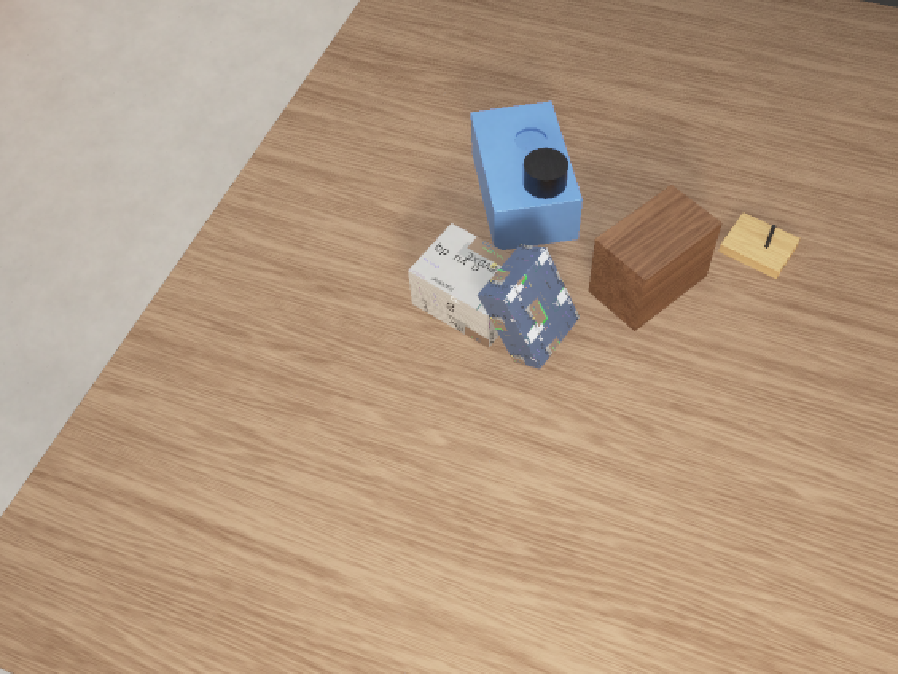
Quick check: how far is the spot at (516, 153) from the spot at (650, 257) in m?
0.208
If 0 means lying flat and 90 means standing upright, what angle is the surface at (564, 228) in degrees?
90
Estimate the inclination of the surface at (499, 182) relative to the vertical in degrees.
90
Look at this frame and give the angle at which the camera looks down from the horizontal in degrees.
57
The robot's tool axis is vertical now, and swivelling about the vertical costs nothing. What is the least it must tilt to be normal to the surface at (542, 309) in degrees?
62
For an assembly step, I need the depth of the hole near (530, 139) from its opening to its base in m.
0.005
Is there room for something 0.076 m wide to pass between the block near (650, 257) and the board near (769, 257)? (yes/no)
No.
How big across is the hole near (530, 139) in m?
0.037
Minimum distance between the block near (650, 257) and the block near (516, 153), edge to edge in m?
0.058
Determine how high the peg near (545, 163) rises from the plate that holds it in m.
0.029
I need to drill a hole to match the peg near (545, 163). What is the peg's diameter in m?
0.047
